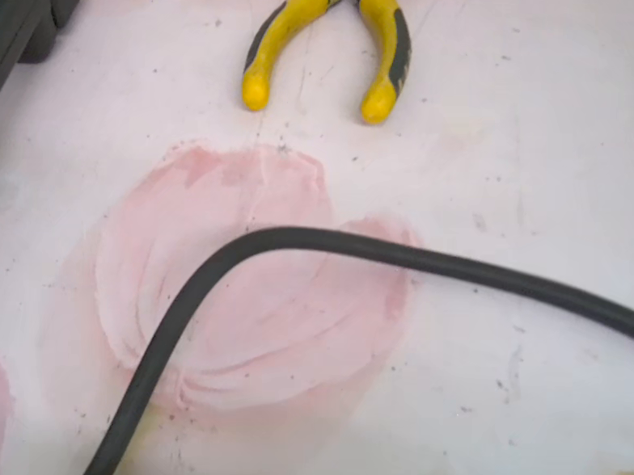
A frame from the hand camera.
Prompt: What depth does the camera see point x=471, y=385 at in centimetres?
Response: 17.4 centimetres.

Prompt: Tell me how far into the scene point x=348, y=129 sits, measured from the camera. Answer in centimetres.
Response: 23.4 centimetres.

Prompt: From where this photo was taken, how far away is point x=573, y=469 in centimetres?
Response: 16.3 centimetres.

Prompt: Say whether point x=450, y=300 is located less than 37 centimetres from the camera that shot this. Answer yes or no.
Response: Yes.

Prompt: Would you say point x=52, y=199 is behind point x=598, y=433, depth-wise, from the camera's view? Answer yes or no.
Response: Yes.

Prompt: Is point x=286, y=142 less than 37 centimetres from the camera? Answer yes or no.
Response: Yes.

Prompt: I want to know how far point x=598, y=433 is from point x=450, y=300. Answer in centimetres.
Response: 5.0 centimetres.

